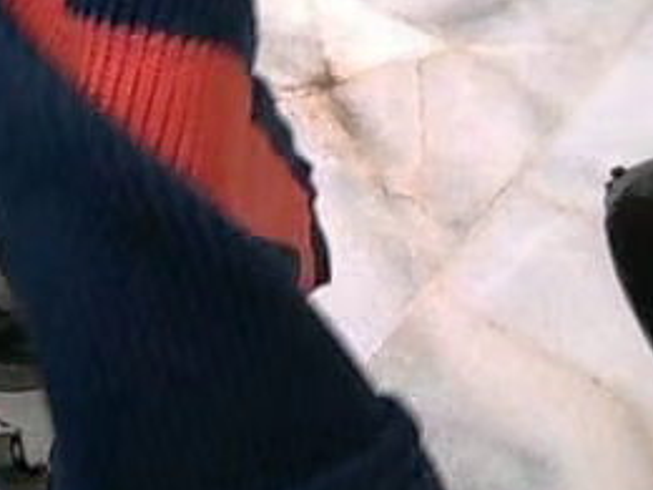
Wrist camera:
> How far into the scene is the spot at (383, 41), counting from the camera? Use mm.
Estimated at 1069 millimetres.
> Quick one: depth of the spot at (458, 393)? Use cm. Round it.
It's 92 centimetres away.
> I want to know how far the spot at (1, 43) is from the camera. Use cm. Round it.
8 centimetres or so.
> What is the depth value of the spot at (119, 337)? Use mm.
The depth is 79 millimetres.
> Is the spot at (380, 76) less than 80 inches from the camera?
Yep.
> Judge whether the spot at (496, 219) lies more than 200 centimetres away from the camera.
Nope.
